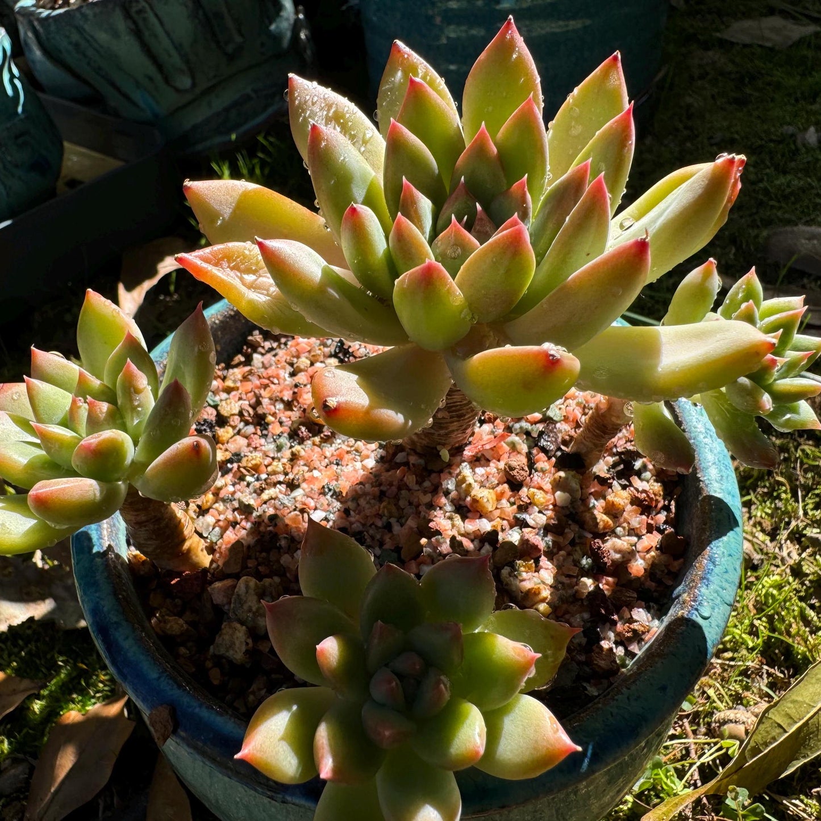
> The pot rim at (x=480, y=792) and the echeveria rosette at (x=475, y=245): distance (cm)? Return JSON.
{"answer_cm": 11.1}
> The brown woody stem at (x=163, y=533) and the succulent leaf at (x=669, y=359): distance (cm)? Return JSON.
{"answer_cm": 12.2}
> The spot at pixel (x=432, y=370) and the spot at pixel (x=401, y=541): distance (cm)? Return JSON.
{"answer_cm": 7.2}
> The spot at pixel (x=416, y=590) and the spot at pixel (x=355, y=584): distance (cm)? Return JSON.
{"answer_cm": 1.5}
